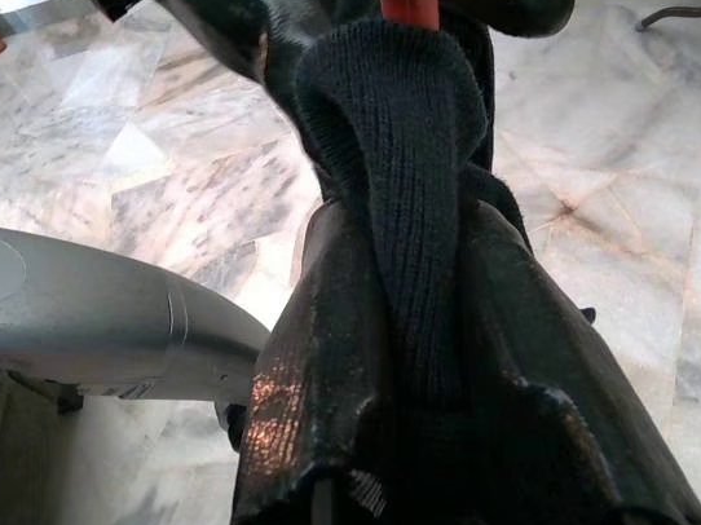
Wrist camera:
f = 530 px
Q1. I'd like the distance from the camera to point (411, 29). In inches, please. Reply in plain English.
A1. The camera is 2.7 inches from point (411, 29).

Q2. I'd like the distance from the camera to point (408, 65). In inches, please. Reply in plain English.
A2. The camera is 2.7 inches from point (408, 65).

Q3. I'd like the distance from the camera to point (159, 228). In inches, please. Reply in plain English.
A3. The camera is 47.6 inches from point (159, 228).

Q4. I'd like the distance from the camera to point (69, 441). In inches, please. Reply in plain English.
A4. The camera is 35.8 inches from point (69, 441).

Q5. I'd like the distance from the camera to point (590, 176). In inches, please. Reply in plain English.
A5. The camera is 41.0 inches from point (590, 176).

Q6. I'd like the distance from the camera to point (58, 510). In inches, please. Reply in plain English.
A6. The camera is 33.4 inches from point (58, 510).

